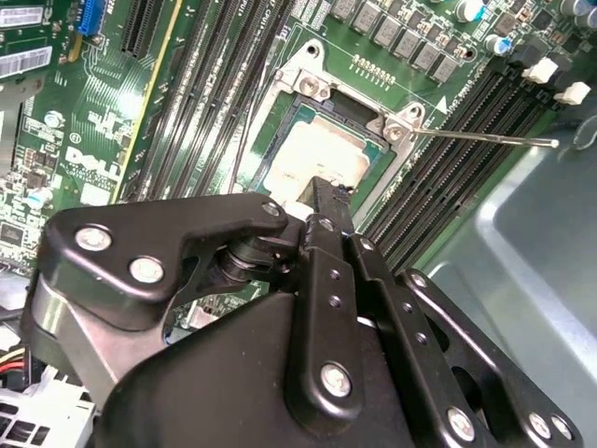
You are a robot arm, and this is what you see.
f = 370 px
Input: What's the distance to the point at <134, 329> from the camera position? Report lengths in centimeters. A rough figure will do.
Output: approx. 7 centimeters
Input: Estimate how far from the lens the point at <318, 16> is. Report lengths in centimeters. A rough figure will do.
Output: approx. 15 centimeters
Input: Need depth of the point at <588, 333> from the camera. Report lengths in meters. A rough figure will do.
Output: approx. 0.13 meters
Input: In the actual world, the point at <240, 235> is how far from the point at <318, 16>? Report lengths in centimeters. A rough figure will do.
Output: approx. 11 centimeters
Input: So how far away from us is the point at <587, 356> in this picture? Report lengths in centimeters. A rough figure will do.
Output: approx. 13 centimeters
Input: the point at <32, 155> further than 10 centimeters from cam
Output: yep
